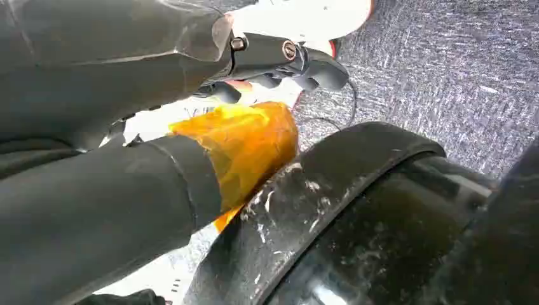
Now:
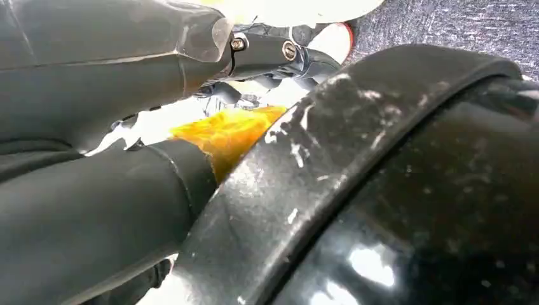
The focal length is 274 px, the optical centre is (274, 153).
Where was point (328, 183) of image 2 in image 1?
[280, 256]
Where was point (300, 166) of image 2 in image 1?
[263, 241]
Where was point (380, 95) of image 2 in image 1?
[319, 187]
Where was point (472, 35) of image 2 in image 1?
[444, 50]
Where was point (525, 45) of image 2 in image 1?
[490, 60]
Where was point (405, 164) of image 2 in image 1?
[332, 242]
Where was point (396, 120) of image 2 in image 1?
[327, 210]
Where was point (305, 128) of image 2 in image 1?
[267, 211]
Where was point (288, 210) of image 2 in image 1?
[255, 273]
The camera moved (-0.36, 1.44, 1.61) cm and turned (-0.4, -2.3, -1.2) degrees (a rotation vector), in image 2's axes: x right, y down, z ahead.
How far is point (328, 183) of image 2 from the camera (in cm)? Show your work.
Match in image 1: (280, 256)
Lens distortion: small
With the camera's turn undone = (280, 256) rotated by (0.4, 2.3, 1.2) degrees = (289, 254)
Disparity in y = 254 - 183 = 71 px
Pixels from centre = 254 - 153 = 101 px
Depth = (focal length * move down - pixels from centre * move ahead) / disparity = (274 * 1.44 - 101 * 1.61) / 71 = (394.56 - 162.61) / 71 = 231.95 / 71 = 3.3 cm
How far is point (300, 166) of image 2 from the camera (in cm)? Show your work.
Match in image 1: (263, 241)
Lens distortion: small
With the camera's turn undone = (263, 241) rotated by (0.4, 2.3, 1.2) degrees = (272, 239)
Disparity in y = 239 - 166 = 73 px
Pixels from centre = 239 - 153 = 86 px
Depth = (focal length * move down - pixels from centre * move ahead) / disparity = (274 * 1.44 - 86 * 1.61) / 73 = (394.56 - 138.46) / 73 = 256.1 / 73 = 3.5 cm
